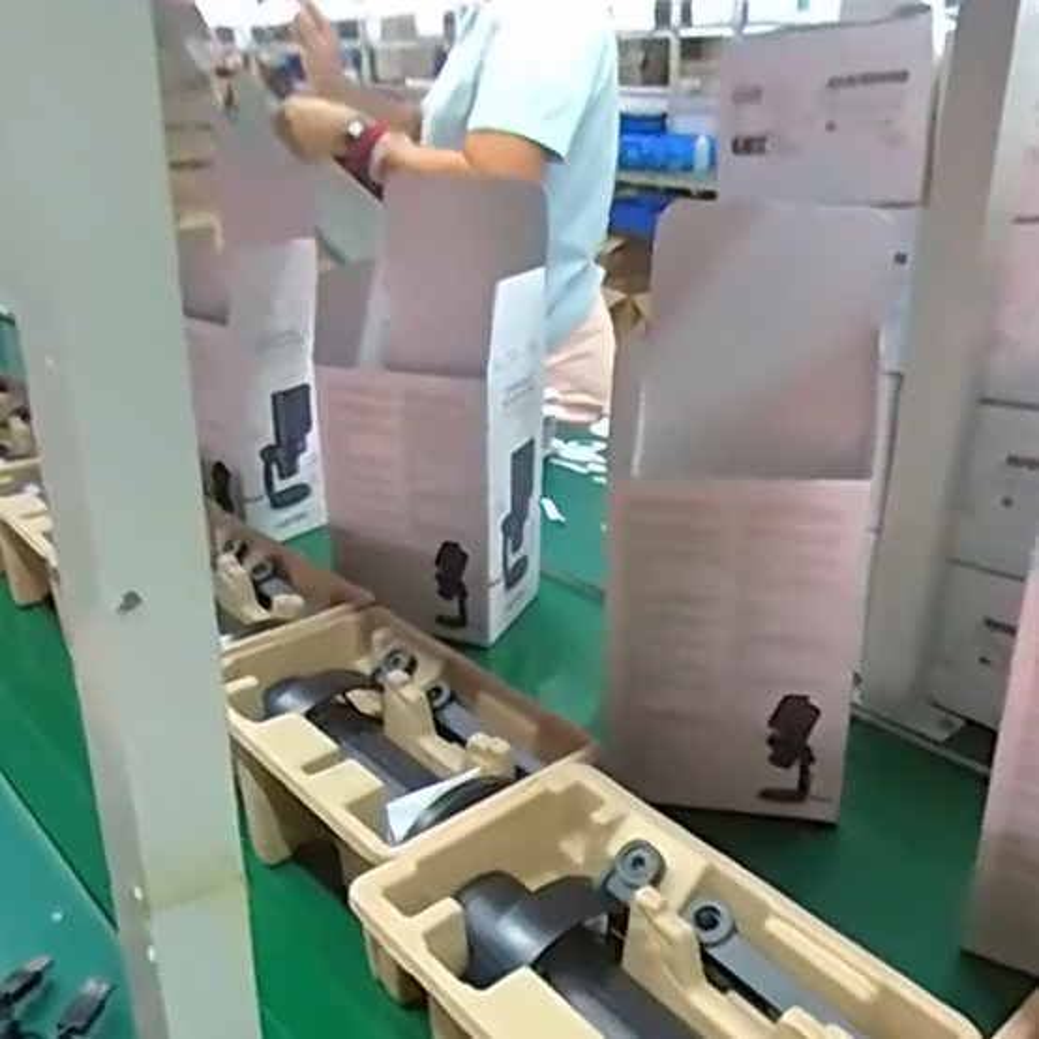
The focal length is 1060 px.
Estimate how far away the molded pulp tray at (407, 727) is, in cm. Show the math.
Edges: (253, 853), (534, 701)
Physical span ≈ 18.7 cm
Apparent span = √((534 - 253)² + (853 - 701)²) = 319 px
Distance from the camera = focal length × physical span / apparent span = 1060 × 18.7 / 319 = 62.1 cm
